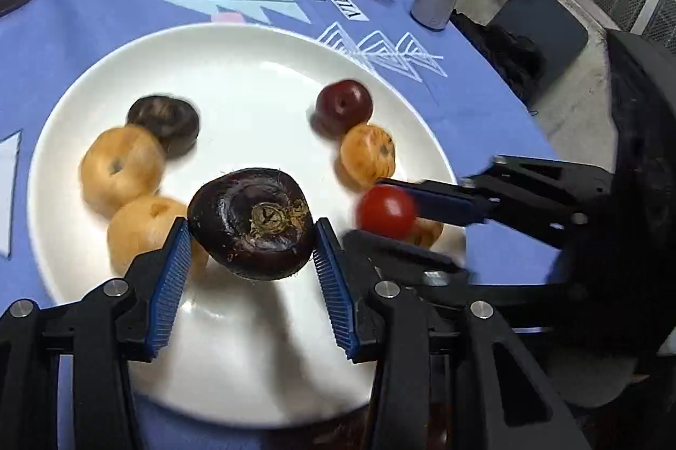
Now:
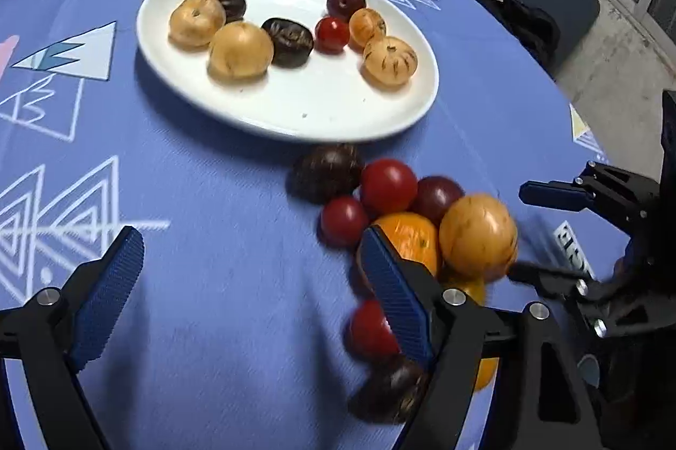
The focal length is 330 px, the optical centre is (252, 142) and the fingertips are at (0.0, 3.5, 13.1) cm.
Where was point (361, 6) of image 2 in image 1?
[365, 114]
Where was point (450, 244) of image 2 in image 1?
out of view
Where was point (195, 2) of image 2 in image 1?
[115, 144]
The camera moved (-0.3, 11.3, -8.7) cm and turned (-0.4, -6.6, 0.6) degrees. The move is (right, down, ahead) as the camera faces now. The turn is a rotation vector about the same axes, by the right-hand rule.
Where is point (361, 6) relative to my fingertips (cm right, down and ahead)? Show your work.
Match in image 1: (365, 114)
Lens distortion: too large to triangulate
Depth ≈ 28.9 cm
Right of the camera ≈ 10.6 cm
Down from the camera ≈ -13.2 cm
From the fingertips = (right, down, depth) - fingertips = (10.6, -13.2, 28.9) - (0.0, 3.5, 13.1) = (10.6, -16.7, 15.8) cm
Between the fingers? no
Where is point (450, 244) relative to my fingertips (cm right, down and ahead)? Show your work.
Match in image 1: out of view, so can't triangulate
Depth ≈ 13.1 cm
Right of the camera ≈ 9.4 cm
Down from the camera ≈ 4.8 cm
From the fingertips = (right, down, depth) - fingertips = (9.4, 4.8, 13.1) - (0.0, 3.5, 13.1) = (9.4, 1.3, 0.0) cm
Between the fingers? no
